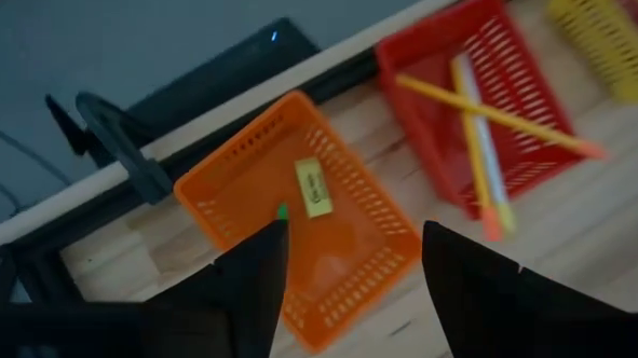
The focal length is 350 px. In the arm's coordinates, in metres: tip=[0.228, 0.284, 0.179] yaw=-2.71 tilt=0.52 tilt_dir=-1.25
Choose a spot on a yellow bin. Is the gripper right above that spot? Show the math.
Yellow bin: pixel (633, 64)
Where the gripper would land: (328, 240)
Error right in the image ≈ 0.261 m
Error up in the image ≈ 0.148 m
Image right, in the arm's axes = (cos(yaw), sin(yaw)) = (cos(-2.71), sin(-2.71)) = (-0.908, -0.418)
Image up, in the arm's axes = (-sin(yaw), cos(yaw)) = (0.418, -0.908)
Move = error right · image right + error up · image up = 0.261 · (-0.908, -0.418) + 0.148 · (0.418, -0.908) = (-0.175, -0.243) m
Goal = tip + move = (0.228, 0.284) + (-0.175, -0.243) = (0.053, 0.041) m
Length of the move = √((-0.175)² + (-0.243)²) = 0.299 m
Lined up (within 0.02 m)? 0.299 ≥ 0.02, so no
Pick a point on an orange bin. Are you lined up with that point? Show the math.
Orange bin: pixel (354, 251)
Where the gripper would land: (328, 240)
Error right in the image ≈ 0.022 m
Error up in the image ≈ -0.010 m
Image right, in the arm's axes = (cos(yaw), sin(yaw)) = (cos(-2.71), sin(-2.71)) = (-0.908, -0.418)
Image up, in the arm's axes = (-sin(yaw), cos(yaw)) = (0.418, -0.908)
Move = error right · image right + error up · image up = 0.022 · (-0.908, -0.418) + (-0.010) · (0.418, -0.908) = (-0.024, 0.000) m
Goal = tip + move = (0.228, 0.284) + (-0.024, 0.000) = (0.204, 0.284) m
Length of the move = √((-0.024)² + 0.000²) = 0.024 m
Lined up (within 0.02 m)? 0.024 ≥ 0.02, so no
